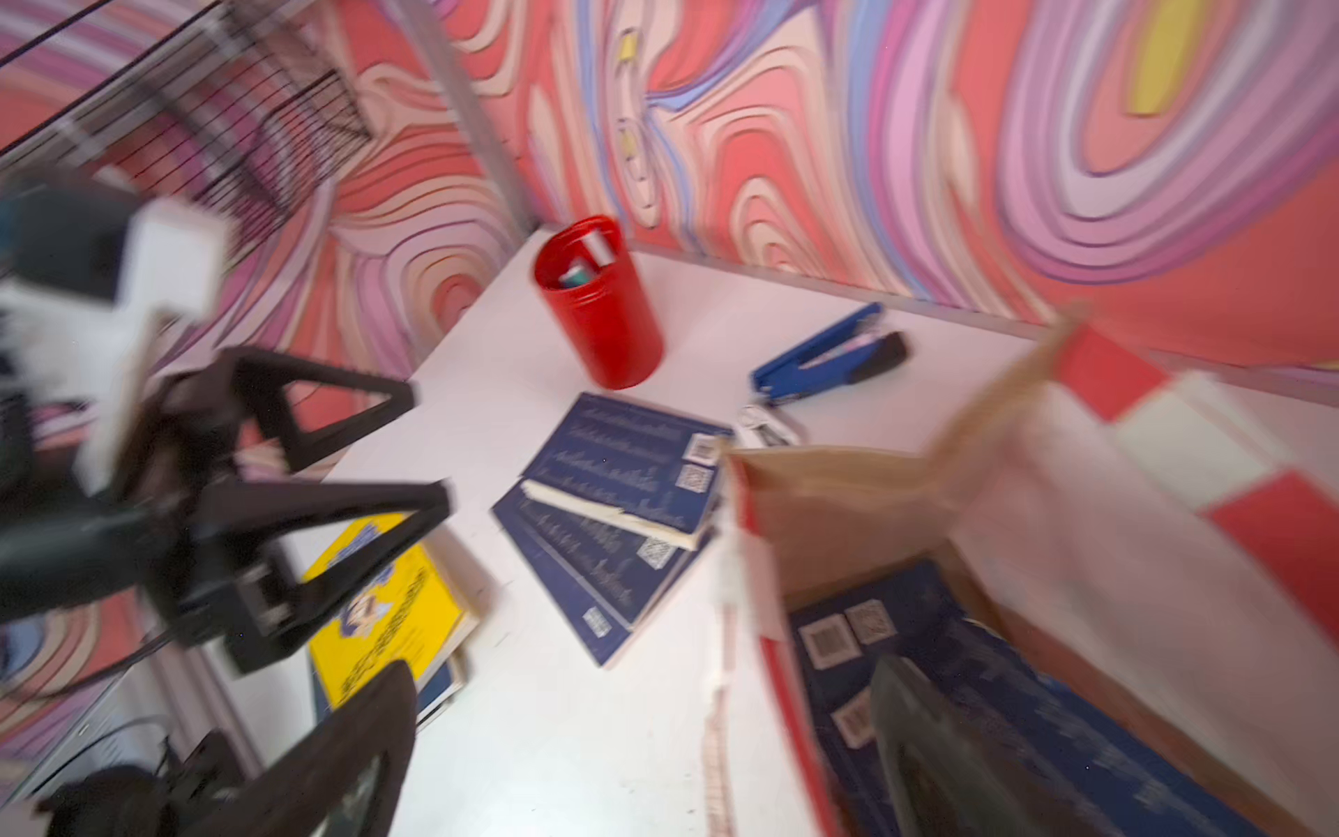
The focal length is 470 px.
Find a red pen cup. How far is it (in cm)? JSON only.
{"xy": [602, 312], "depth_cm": 49.2}
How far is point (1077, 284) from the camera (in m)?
0.44
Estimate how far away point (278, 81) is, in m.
0.52
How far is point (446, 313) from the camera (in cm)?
79.4
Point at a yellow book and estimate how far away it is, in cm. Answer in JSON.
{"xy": [406, 620], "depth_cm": 45.7}
